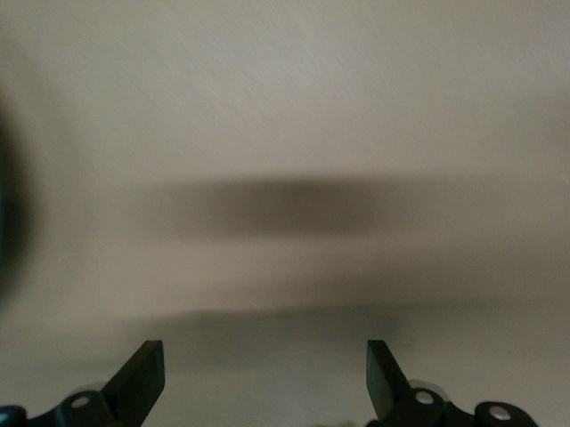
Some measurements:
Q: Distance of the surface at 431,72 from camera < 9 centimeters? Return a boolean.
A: false
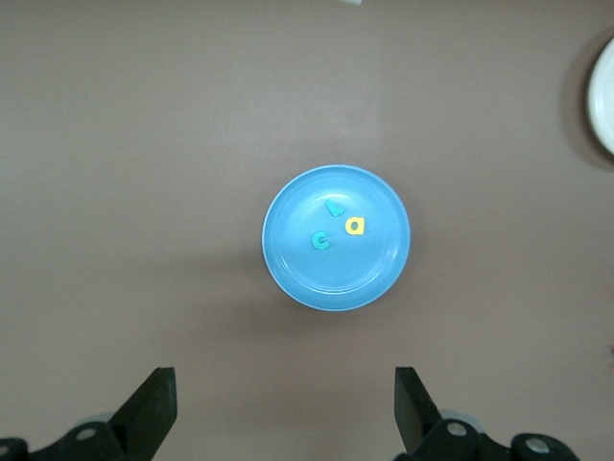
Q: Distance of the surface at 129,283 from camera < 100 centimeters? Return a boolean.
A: true
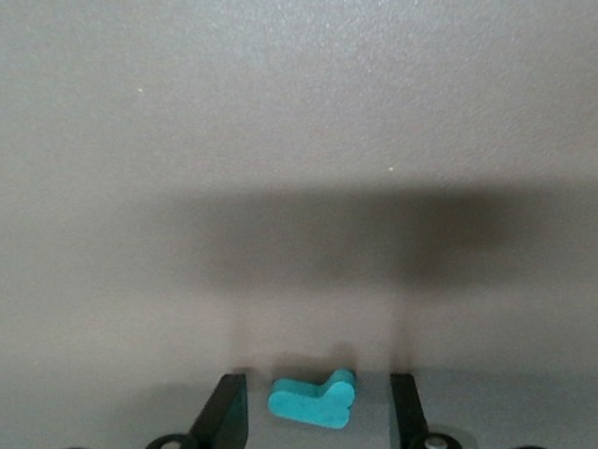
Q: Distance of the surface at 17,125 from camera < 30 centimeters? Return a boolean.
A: true
